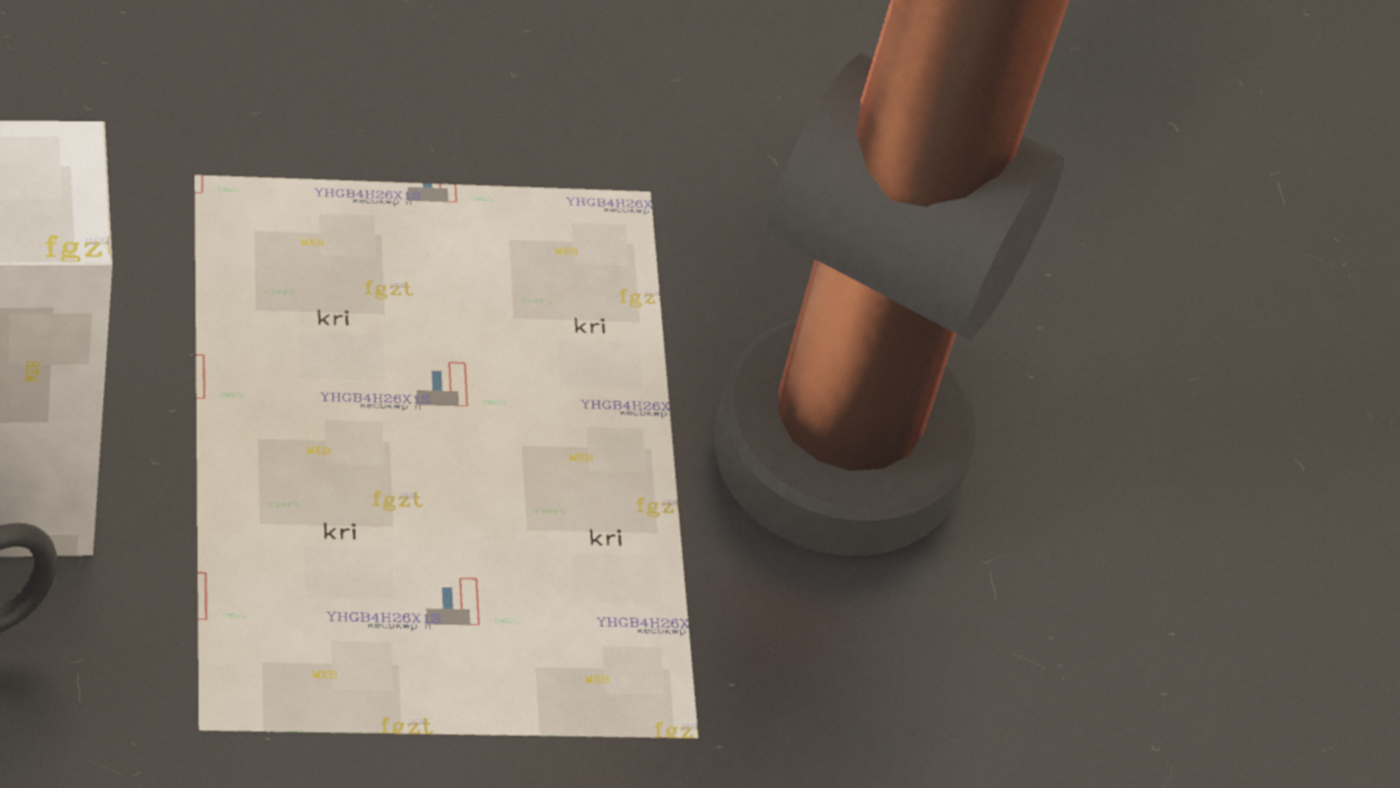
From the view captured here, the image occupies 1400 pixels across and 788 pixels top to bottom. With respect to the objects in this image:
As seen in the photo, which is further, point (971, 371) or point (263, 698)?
point (971, 371)

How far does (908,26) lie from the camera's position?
1676mm

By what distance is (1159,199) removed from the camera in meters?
2.041

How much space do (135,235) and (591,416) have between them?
22.2cm

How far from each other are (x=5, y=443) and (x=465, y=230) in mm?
289

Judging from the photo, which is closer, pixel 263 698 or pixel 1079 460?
pixel 263 698

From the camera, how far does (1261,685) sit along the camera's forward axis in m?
1.882

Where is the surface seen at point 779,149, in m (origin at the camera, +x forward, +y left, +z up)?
(2.024, -0.037, 0.115)

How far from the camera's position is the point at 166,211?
194.7 cm

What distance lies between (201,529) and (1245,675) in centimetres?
45.9

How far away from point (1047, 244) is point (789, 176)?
0.297 metres

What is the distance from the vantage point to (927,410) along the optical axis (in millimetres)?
1869

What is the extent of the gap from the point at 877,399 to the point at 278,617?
271 millimetres

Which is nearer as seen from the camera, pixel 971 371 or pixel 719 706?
pixel 719 706

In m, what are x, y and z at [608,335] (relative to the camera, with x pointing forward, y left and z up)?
(1.943, 0.041, 0.026)

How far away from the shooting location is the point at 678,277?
6.460 feet

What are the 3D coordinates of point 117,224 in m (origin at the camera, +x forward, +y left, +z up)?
(1.939, 0.262, 0.076)

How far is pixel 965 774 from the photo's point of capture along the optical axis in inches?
72.09

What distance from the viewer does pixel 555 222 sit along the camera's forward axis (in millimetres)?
1977

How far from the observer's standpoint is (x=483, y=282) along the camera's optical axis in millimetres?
1950

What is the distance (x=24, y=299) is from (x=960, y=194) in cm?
37.4
